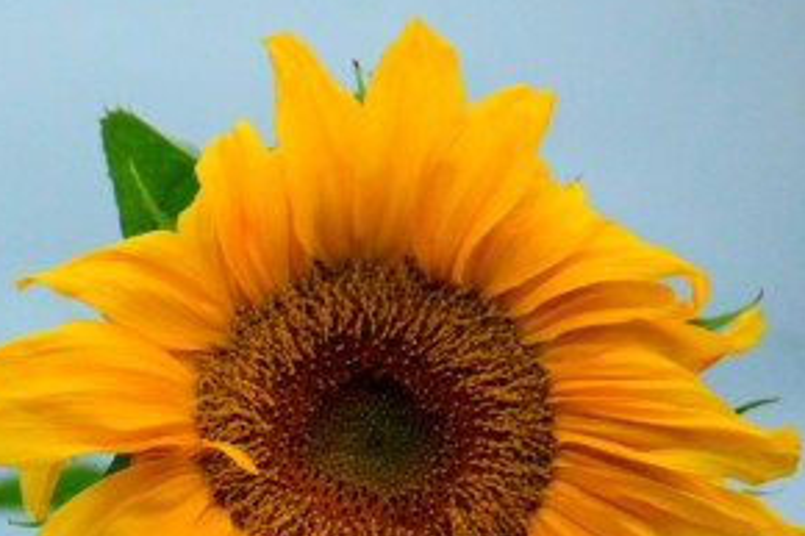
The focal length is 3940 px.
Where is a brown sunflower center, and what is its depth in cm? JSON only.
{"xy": [378, 426], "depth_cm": 99.4}
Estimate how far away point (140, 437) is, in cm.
97.5
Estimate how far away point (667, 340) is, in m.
0.975
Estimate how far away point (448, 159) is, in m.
0.985
